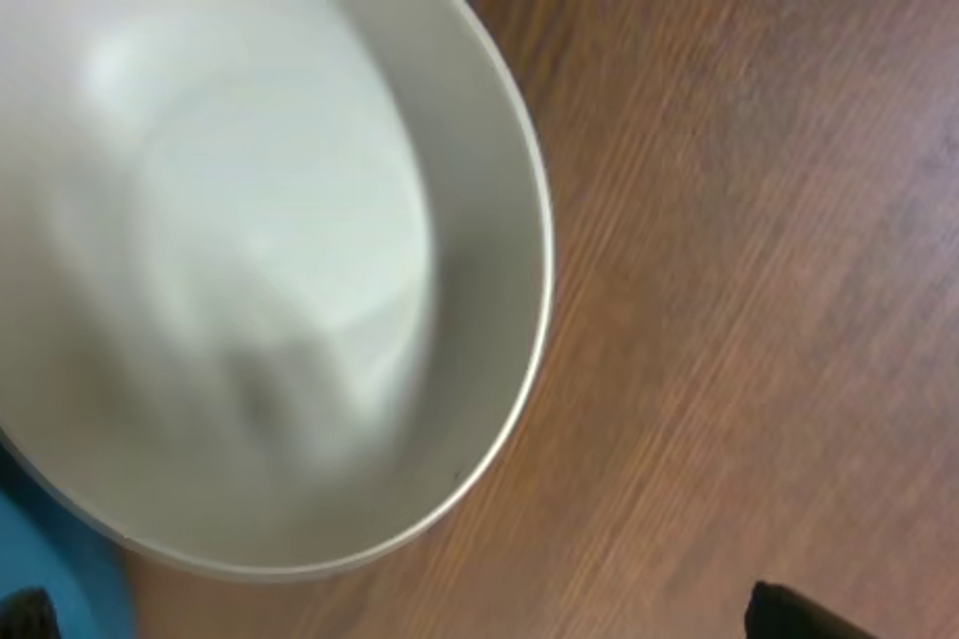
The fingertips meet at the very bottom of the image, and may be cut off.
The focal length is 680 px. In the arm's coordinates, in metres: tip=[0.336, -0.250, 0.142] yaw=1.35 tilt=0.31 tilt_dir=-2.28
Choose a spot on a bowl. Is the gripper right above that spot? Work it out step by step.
Bowl: at (236, 213)
Going straight down, the gripper lands at: (501, 377)
Gap right in the picture: about -0.098 m
Gap up in the picture: about 0.048 m
Picture right, in the arm's axes = (cos(yaw), sin(yaw)) = (cos(1.35), sin(1.35)) = (0.219, 0.976)
Picture up, in the arm's axes = (-sin(yaw), cos(yaw)) = (-0.976, 0.219)
Move = gap right * picture right + gap up * picture up = -0.098 * (0.219, 0.976) + 0.048 * (-0.976, 0.219) = (-0.068, -0.085) m
Target = tip + move = (0.336, -0.250) + (-0.068, -0.085) = (0.268, -0.335) m
Distance to move = sqrt((-0.068)^2 + (-0.085)^2) = 0.109 m
Lined up (within 0.02 m)? 0.109 >= 0.02, so no
